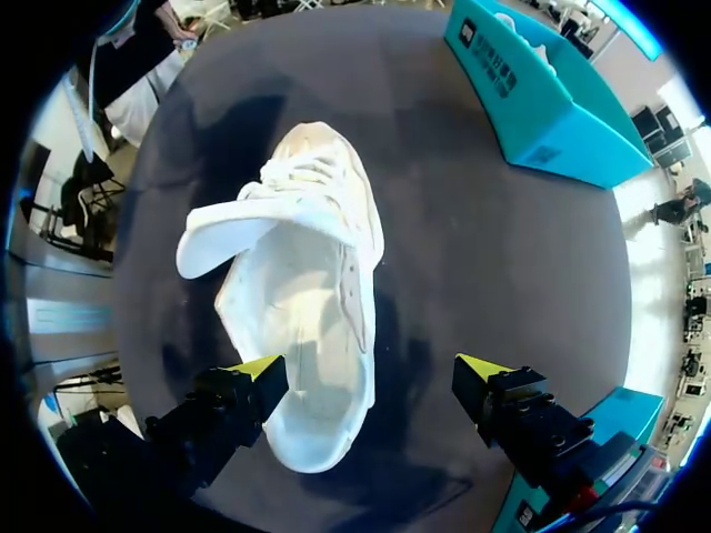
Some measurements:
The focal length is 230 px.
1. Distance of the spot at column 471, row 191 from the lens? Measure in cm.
24.3cm
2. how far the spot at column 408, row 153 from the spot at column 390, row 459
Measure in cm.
35.6cm
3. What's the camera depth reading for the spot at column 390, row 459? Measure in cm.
20.7cm
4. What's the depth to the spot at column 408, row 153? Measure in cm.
24.4cm
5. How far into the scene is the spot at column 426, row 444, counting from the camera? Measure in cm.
21.0cm
